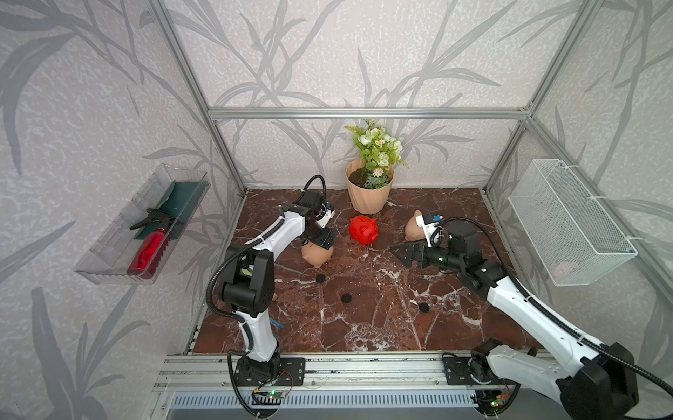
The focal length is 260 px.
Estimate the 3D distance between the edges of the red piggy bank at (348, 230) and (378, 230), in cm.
11.1
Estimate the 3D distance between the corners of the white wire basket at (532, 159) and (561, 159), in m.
0.093
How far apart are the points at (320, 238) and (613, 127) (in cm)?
86.9
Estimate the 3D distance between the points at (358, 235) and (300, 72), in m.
0.603
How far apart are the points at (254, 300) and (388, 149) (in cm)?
71.6
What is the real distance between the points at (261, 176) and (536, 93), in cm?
115.0
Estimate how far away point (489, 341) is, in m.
0.689
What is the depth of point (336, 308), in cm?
87.5
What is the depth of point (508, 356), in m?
0.599
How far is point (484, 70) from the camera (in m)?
0.872
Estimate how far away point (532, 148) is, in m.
0.974
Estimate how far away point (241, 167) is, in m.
1.179
